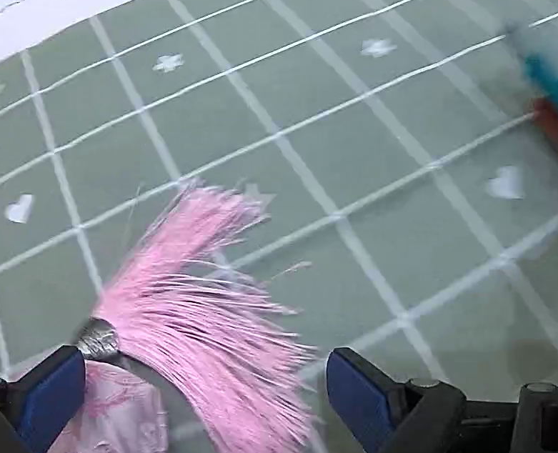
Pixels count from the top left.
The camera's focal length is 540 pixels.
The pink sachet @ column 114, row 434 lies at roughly 0.150 metres from the camera.
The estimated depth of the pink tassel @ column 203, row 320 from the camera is 0.180 metres.
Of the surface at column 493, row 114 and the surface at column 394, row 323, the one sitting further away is the surface at column 493, row 114.
